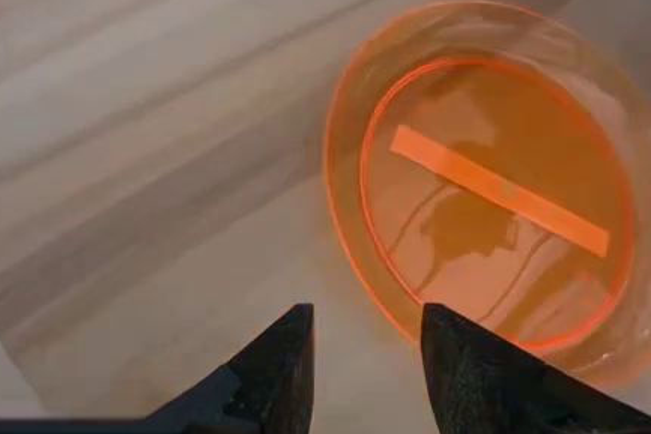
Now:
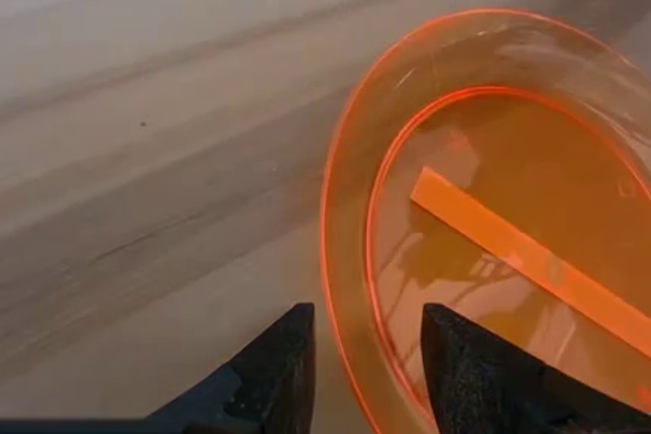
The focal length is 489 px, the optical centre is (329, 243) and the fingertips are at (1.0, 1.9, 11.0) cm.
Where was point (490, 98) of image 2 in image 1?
[452, 68]
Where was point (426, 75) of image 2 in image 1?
[398, 59]
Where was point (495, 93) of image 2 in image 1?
[456, 64]
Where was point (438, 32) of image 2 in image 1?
[406, 24]
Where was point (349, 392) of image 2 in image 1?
[371, 306]
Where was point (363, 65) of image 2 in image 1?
[345, 58]
